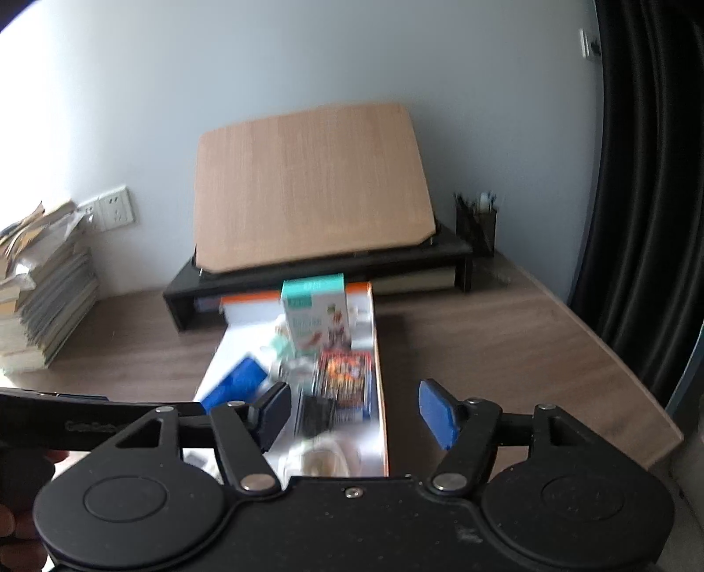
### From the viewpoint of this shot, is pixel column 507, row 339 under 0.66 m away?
Yes

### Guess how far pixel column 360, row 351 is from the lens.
Approximately 41 cm

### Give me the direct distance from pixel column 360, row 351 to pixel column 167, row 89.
Approximately 62 cm

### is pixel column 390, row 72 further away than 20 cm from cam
Yes

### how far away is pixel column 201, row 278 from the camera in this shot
Approximately 49 cm

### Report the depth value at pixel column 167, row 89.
Approximately 47 cm

